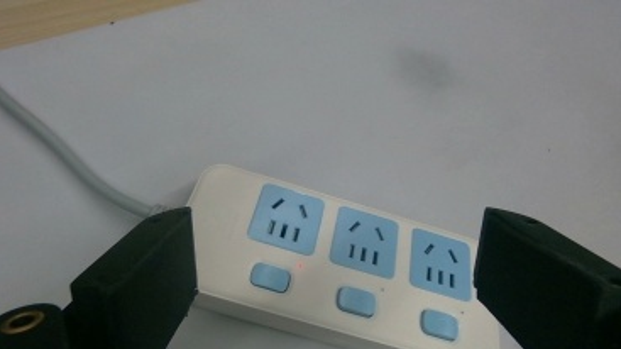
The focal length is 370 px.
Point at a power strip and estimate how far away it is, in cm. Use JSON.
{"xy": [349, 275], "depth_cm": 17.8}
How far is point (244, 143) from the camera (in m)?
0.243
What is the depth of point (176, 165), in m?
0.224
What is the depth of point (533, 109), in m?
0.325
